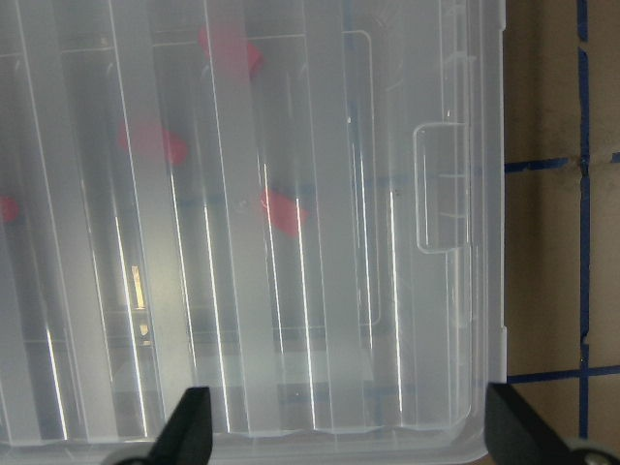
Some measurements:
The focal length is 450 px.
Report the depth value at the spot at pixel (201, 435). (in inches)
Its depth is about 5.2 in.

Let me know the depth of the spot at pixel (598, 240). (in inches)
19.2 in.

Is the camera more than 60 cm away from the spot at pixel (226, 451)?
Nope

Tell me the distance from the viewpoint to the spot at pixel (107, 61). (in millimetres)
I'd say 300 mm.

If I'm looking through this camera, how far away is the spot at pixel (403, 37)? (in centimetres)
Its depth is about 29.4 cm.

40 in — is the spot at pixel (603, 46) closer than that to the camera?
Yep

